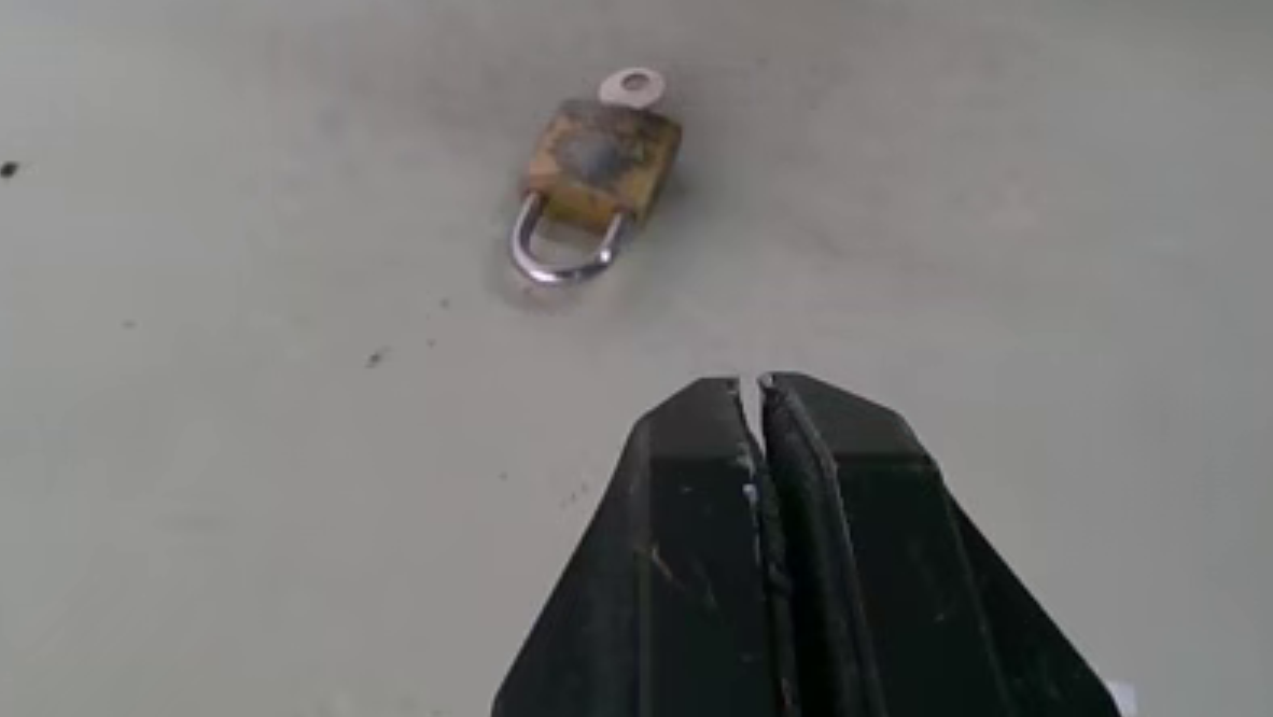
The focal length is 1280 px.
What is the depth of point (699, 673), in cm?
6.5
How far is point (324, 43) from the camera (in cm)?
24.7
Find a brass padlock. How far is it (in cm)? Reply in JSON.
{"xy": [602, 163], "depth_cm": 22.5}
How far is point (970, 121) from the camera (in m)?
0.257
